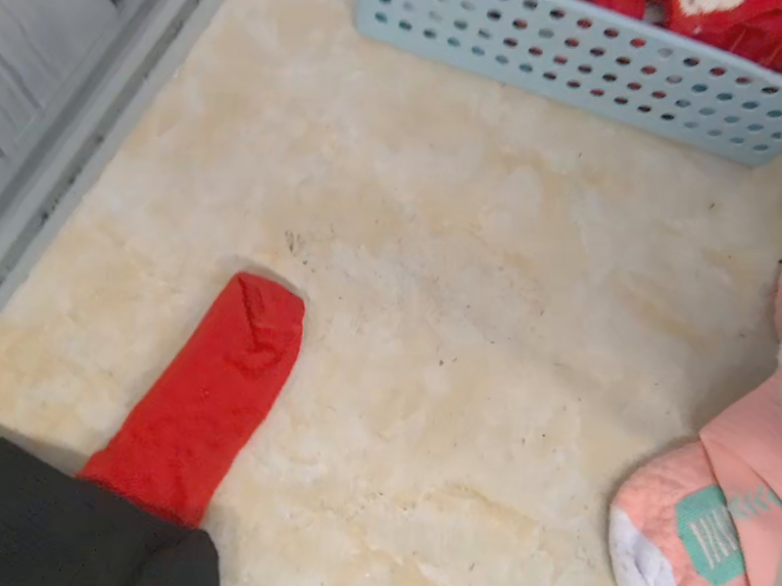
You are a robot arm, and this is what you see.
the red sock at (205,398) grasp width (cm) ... 5
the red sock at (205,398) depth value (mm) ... 326
